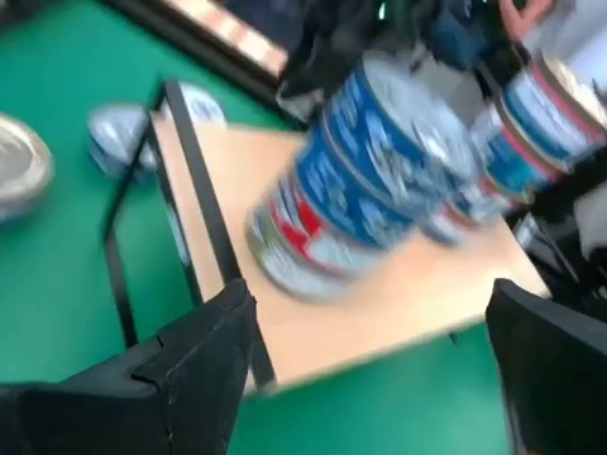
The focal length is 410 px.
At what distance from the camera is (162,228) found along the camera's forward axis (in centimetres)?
41.7

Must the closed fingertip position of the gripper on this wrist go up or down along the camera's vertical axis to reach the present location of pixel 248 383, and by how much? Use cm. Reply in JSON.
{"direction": "down", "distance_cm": 5.0}

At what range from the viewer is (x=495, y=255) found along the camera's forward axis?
432 millimetres

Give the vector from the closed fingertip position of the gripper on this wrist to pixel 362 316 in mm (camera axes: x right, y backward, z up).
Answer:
(23, -174, -42)

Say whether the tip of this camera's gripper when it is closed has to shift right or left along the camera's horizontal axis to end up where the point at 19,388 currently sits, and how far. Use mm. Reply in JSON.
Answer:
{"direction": "left", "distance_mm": 43}

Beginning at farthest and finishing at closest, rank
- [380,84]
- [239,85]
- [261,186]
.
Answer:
[239,85] > [261,186] > [380,84]

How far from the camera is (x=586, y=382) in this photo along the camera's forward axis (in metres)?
0.066

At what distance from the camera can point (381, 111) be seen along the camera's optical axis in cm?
18.2

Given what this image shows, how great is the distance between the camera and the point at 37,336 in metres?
0.311

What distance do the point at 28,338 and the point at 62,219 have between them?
109 millimetres

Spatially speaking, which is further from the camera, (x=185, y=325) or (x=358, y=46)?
(x=358, y=46)

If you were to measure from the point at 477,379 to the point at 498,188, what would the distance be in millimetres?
320

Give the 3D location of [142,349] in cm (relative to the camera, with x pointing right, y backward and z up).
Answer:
(-2.7, -7.0, -2.0)

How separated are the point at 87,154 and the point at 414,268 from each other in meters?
0.336

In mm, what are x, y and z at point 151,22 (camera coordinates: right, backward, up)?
(-207, -575, 281)

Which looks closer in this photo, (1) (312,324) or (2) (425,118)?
(2) (425,118)

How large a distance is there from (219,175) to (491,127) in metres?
0.216

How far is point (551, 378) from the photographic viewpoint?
2.94 inches

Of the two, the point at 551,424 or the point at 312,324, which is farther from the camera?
the point at 312,324

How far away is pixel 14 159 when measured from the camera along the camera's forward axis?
33.2cm

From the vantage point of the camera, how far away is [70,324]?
0.326 meters

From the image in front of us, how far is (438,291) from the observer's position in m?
0.344

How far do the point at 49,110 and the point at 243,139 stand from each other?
240mm

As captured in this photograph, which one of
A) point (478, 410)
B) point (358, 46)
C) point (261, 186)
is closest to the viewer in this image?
point (261, 186)

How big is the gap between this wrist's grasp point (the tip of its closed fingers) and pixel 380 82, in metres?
0.128

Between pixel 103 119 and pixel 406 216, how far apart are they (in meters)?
0.337

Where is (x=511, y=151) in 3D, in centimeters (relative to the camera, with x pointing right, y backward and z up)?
(16.3, -30.9, 6.0)
